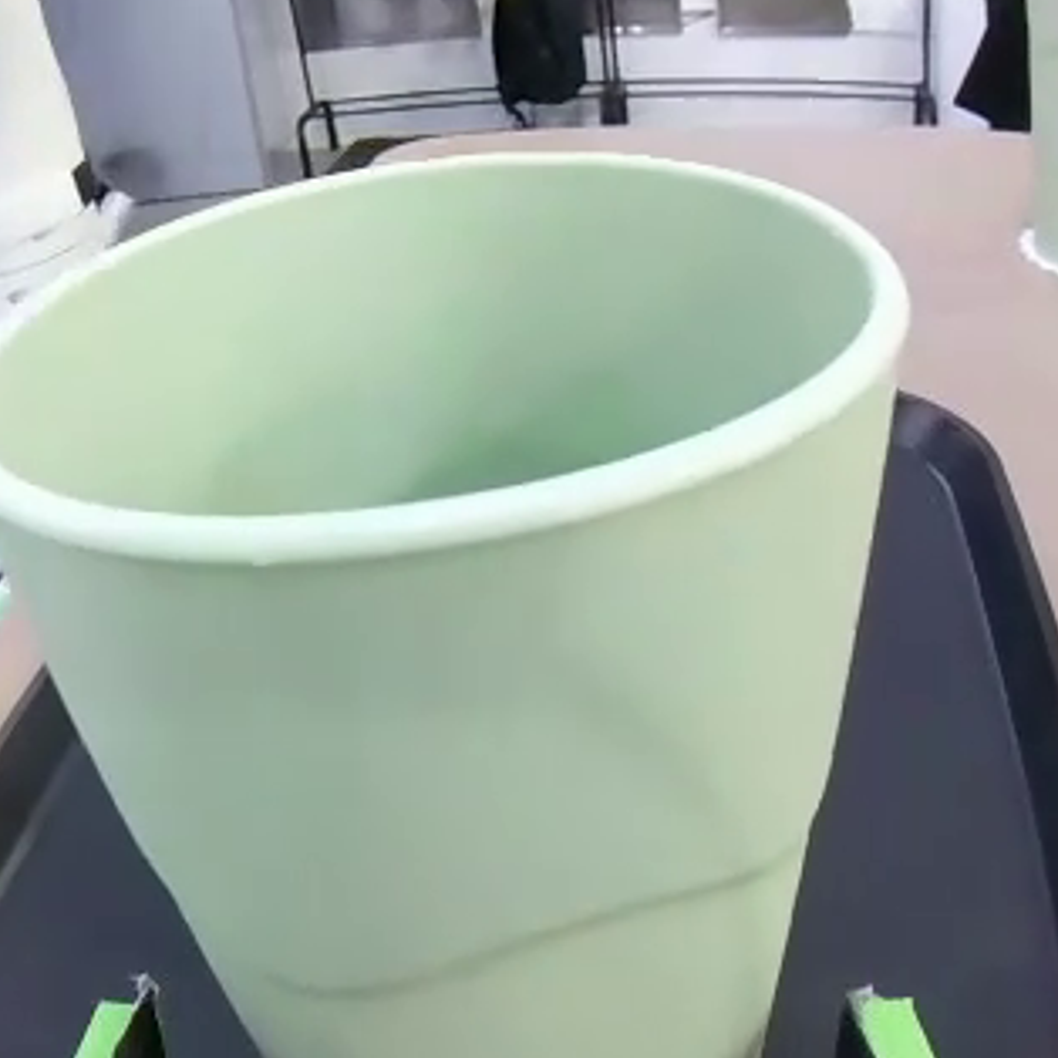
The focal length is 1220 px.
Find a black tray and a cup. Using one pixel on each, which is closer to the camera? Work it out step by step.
Black tray: pixel (965, 881), depth ≈ 24.1 cm
Cup: pixel (486, 948), depth ≈ 10.0 cm
Depths: 10.0 < 24.1
Closer: cup
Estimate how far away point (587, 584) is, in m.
0.074
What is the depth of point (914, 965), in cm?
22.7
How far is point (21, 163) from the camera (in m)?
0.596
